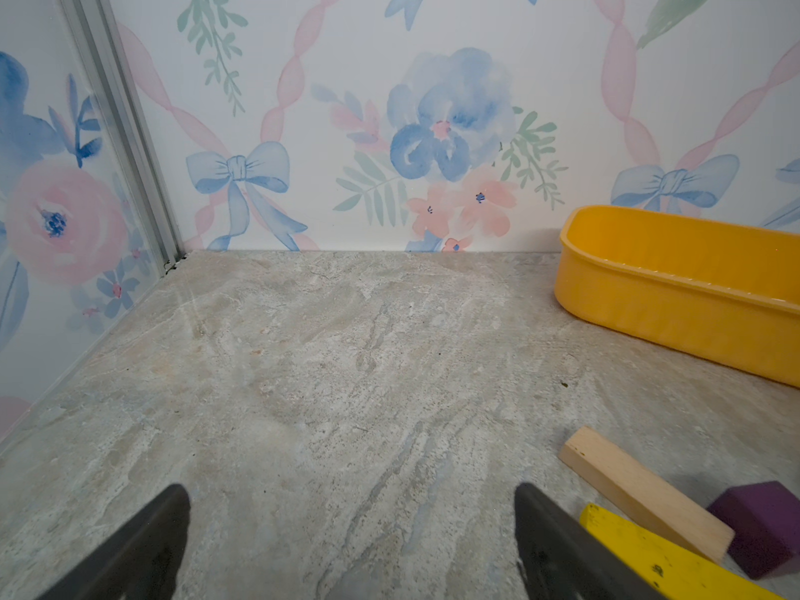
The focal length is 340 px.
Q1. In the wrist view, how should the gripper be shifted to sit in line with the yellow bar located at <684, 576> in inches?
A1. Right 6.1 in / down 3.4 in

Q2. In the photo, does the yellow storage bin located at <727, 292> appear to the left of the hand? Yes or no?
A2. No

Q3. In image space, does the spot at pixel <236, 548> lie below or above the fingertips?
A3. Below

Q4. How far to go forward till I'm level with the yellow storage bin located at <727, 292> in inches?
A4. 6.2 in

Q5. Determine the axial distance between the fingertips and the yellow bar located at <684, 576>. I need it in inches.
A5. 0.9 in

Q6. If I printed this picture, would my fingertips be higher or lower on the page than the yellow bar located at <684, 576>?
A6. Higher

